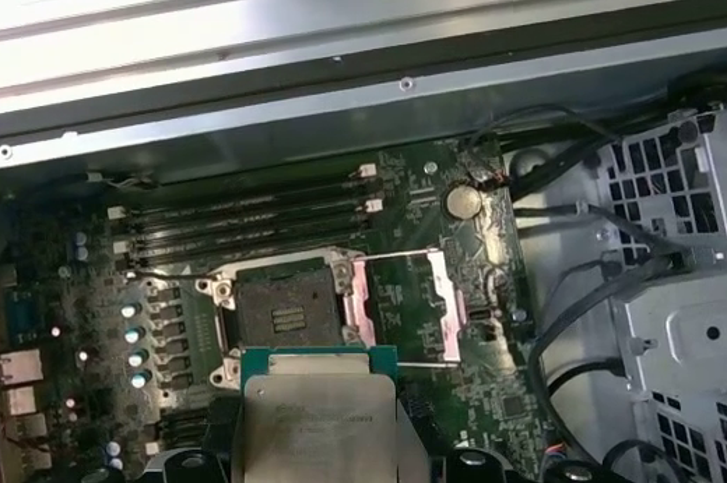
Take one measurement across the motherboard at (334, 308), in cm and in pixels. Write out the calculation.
Real span ≈ 30.7 cm
Edges: (4, 310), (529, 308)
Span in pixels = √((529 − 4)² + (310 − 308)²) = 525 px
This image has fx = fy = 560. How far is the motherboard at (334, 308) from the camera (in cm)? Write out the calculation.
Depth = focal length × real span / span in pixels = 560 × 30.7 / 525 = 32.7 cm
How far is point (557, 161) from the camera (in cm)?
33.9
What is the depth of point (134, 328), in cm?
32.6
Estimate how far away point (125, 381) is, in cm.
32.8
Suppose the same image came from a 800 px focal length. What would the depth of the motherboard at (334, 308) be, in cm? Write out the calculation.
Depth = focal length × real span / span in pixels = 800 × 30.7 / 525 = 46.8 cm
